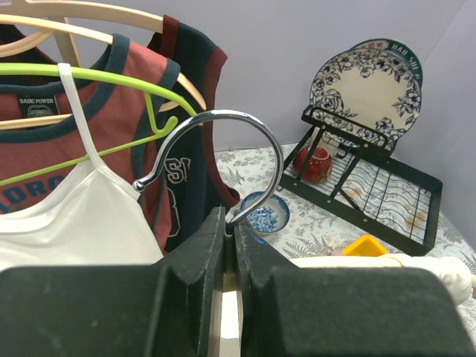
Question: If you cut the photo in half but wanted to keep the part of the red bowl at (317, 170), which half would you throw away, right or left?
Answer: left

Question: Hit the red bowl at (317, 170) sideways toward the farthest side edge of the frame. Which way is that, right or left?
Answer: left

